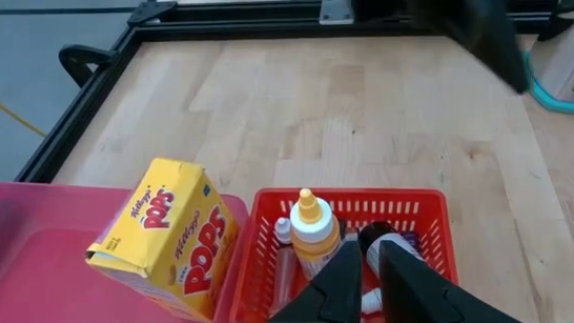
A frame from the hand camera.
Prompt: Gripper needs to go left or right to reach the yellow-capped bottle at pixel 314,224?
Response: left

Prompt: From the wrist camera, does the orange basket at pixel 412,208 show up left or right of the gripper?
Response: right

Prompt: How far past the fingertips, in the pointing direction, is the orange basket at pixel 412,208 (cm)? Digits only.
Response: 16.6

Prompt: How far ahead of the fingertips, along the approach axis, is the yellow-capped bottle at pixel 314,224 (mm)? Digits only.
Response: 96

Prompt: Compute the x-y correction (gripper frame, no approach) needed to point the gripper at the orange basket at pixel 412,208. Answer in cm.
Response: right: 5.4; down: 5.4

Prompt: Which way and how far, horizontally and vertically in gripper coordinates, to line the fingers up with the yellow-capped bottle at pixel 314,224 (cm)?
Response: left: 2.3; down: 3.6

